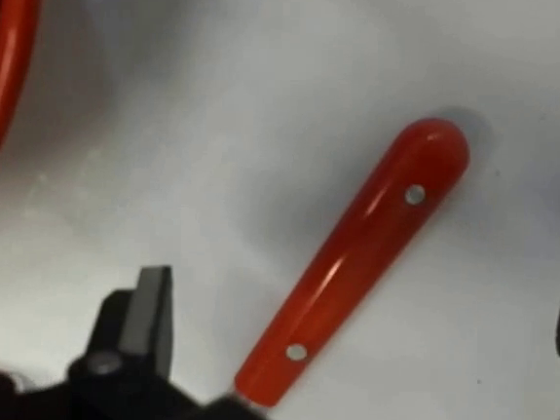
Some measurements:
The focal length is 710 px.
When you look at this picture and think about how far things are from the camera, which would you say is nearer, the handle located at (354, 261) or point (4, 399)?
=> Point (4, 399)
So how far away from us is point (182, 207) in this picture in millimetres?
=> 190 mm
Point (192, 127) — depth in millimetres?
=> 183 mm
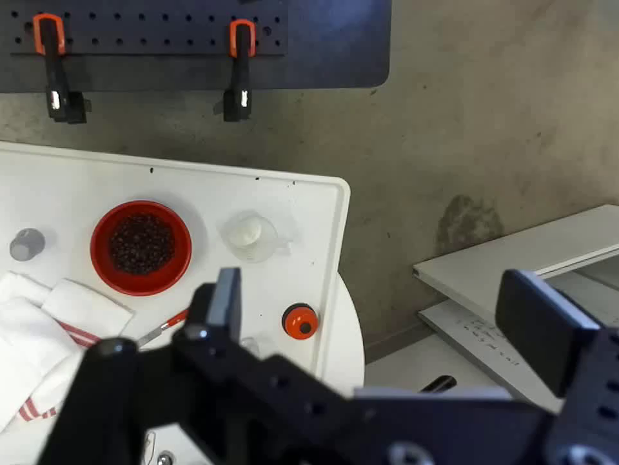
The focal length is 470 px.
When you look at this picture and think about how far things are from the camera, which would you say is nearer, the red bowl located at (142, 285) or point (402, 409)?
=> Point (402, 409)
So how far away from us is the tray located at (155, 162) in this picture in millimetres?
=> 797 mm
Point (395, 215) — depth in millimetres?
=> 1765 mm
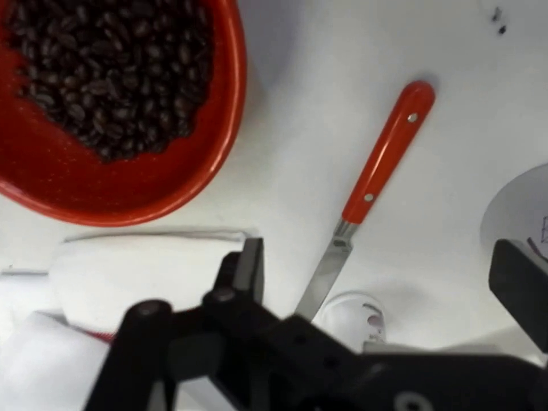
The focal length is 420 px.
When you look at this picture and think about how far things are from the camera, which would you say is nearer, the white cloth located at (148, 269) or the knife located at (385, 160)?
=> The knife
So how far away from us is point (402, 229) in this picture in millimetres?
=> 261 mm
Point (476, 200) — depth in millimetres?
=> 244 mm
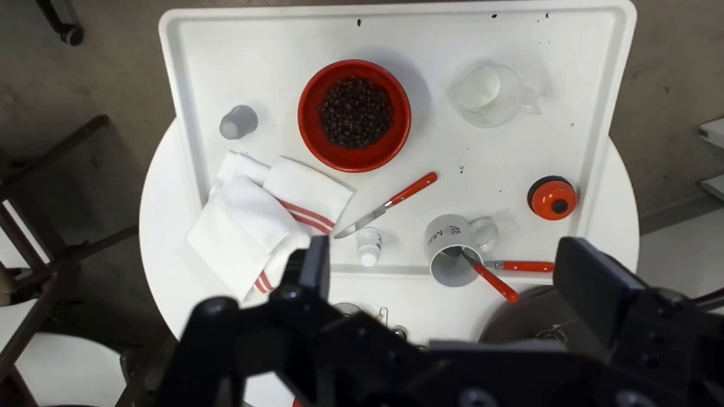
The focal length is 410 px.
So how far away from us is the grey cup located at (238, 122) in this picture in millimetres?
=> 613 mm
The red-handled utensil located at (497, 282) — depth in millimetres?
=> 644 mm
